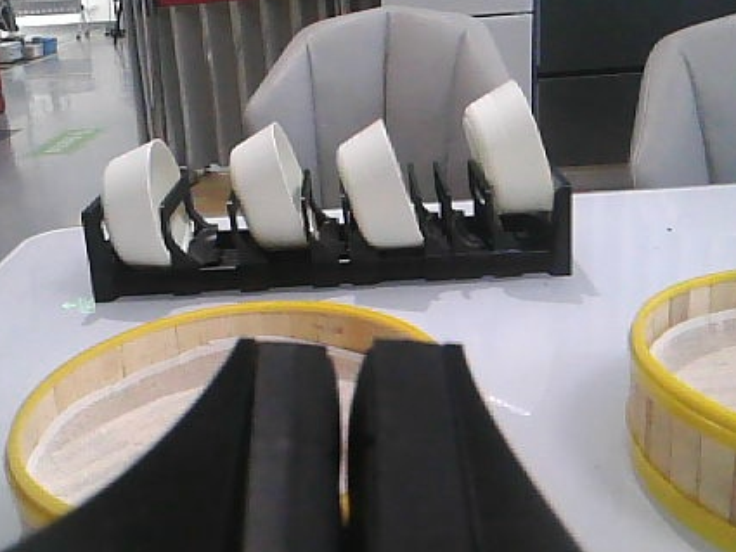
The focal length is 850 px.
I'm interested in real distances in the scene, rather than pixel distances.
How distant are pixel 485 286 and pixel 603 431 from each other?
0.732 ft

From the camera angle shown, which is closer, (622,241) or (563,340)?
(563,340)

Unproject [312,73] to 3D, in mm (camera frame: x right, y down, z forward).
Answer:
(-102, -372, 1535)

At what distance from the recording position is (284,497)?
0.086 m

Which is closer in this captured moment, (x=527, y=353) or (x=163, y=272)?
(x=527, y=353)

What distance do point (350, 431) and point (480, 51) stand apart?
4.705ft

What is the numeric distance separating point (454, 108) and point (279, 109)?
0.310m

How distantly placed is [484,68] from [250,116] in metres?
0.416

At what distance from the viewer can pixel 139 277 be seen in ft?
2.355

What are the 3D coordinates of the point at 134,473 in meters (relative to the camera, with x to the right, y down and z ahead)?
(-0.023, 0.019, 0.084)

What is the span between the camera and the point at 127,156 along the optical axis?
2.382 feet

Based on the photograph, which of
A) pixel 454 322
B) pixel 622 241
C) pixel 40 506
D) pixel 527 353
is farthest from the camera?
pixel 622 241

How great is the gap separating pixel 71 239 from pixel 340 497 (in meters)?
0.851

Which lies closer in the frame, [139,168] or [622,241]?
[139,168]

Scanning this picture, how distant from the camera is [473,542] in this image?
79mm

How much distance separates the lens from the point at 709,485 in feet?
1.303

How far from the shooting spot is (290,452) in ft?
0.305

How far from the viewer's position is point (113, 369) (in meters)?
0.496

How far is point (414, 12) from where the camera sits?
153.4cm

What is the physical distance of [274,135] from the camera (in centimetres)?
73.6

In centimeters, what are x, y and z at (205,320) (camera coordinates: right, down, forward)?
(-10.1, 2.8, 52.5)

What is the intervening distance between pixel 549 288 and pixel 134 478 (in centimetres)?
63.3

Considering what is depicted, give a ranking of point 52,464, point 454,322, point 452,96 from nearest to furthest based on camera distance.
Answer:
point 52,464, point 454,322, point 452,96
